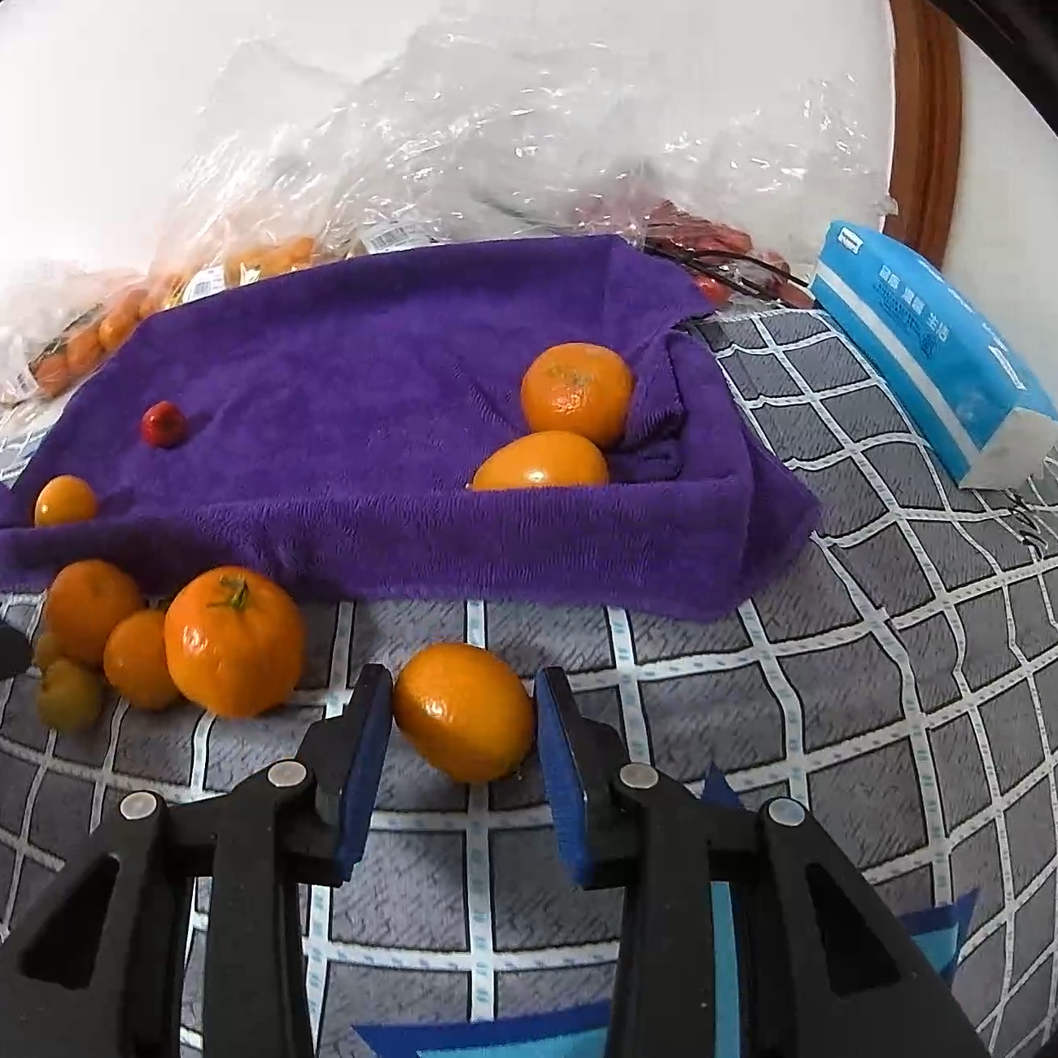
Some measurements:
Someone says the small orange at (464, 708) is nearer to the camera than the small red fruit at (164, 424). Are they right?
yes
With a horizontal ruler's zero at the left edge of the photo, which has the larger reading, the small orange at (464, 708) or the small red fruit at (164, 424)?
the small orange
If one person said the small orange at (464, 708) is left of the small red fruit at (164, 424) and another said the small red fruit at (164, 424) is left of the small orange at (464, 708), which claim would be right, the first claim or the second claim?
the second claim
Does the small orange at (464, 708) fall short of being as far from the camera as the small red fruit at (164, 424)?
yes
